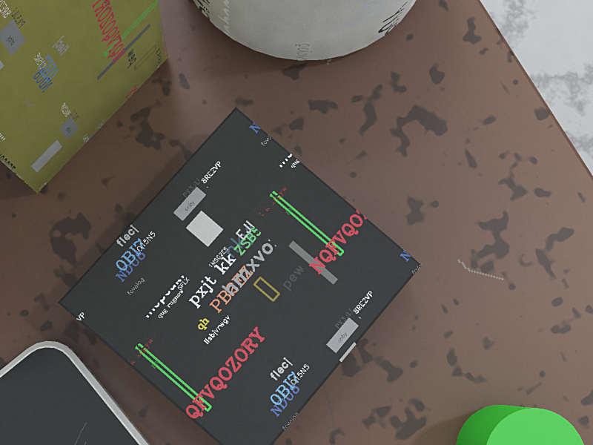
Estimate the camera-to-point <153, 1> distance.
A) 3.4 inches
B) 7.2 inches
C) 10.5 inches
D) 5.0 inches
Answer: C) 10.5 inches
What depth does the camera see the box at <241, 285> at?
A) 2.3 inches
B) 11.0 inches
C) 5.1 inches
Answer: B) 11.0 inches
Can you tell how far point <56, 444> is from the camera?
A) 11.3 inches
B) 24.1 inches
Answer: A) 11.3 inches
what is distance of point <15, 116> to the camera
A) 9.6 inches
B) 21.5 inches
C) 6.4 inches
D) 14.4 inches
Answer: A) 9.6 inches
